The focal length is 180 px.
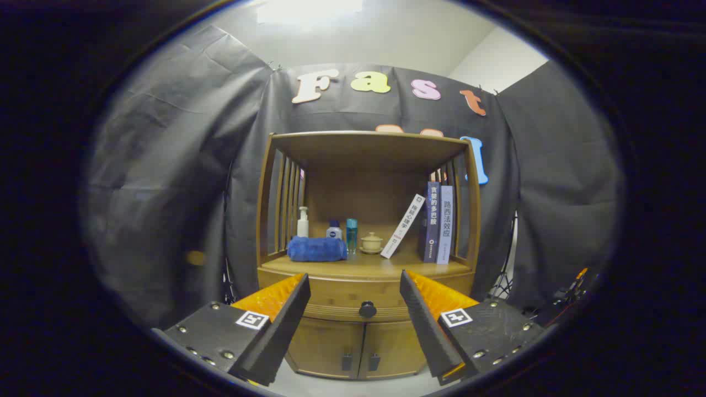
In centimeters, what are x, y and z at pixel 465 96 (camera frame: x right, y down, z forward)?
(72.9, -85.0, 83.5)

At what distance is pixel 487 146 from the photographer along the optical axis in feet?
2.614

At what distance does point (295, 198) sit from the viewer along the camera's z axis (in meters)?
0.648

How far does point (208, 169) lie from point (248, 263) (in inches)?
20.18

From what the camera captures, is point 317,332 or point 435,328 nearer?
point 435,328

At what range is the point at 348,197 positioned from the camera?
2.459ft

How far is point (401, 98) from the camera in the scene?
82.5cm

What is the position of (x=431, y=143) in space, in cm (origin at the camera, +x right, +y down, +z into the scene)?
(19.6, -19.2, 43.0)

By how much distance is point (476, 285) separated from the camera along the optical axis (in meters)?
0.751

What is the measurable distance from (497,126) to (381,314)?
52.25 inches

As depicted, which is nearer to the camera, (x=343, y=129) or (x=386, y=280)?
(x=386, y=280)

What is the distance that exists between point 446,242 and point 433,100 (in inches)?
37.14

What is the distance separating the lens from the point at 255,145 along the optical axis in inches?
29.20

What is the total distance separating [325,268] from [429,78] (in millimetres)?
1372

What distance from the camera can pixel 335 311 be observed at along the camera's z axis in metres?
0.350

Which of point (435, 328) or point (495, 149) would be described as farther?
point (495, 149)

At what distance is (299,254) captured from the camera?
45.6 cm

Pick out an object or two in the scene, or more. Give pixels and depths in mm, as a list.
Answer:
- countertop (363, 268): 439 mm
